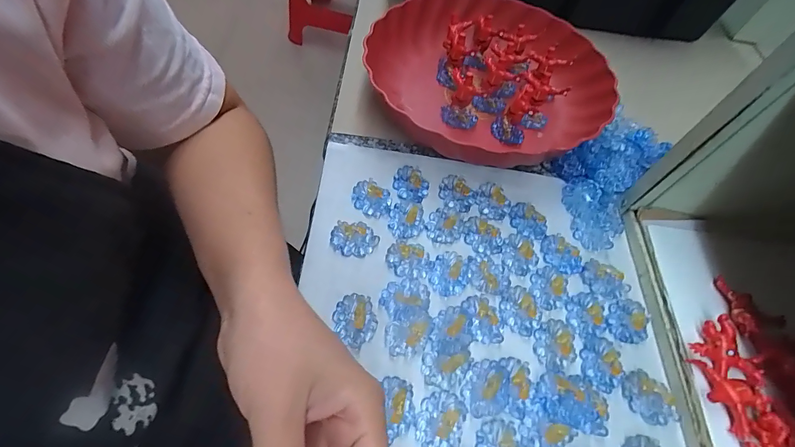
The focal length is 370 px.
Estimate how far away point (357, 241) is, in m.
0.299
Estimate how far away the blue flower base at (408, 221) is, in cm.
31.7
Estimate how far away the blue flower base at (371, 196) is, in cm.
32.4
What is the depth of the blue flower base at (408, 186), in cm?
33.6
